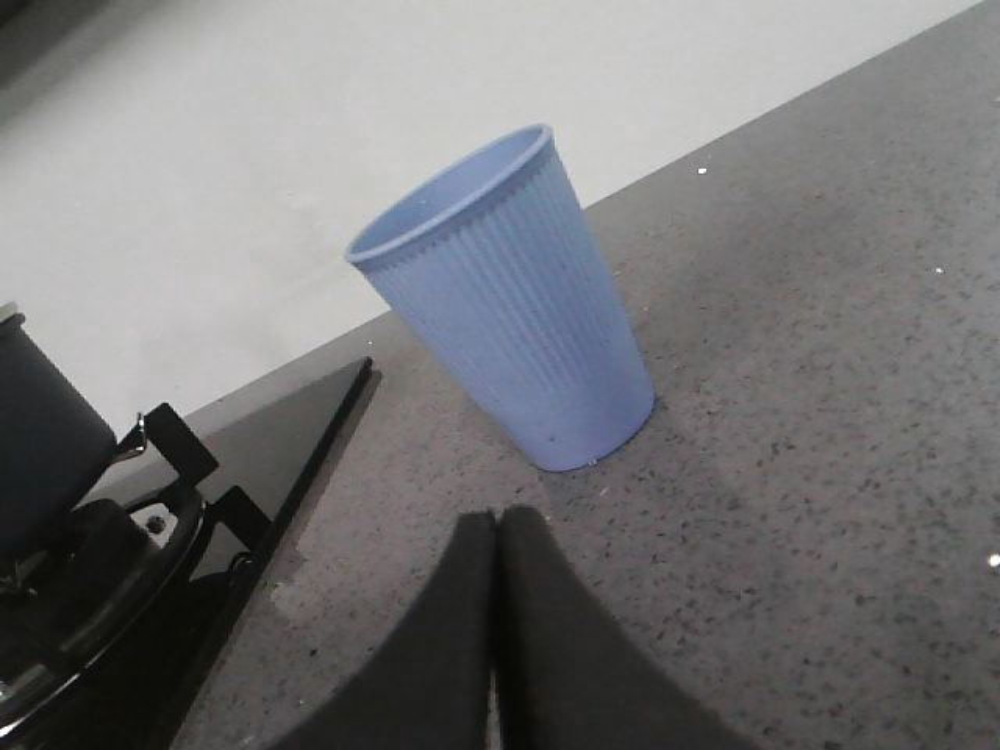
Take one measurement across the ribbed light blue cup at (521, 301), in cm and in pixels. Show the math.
Actual size: about 12.4 cm
Endpoints: (437, 176), (617, 445)
Size in the image = sqrt((617 - 437)^2 + (445 - 176)^2) = 324 px
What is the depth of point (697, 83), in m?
0.513
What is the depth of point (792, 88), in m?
0.507
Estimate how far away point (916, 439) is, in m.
0.204
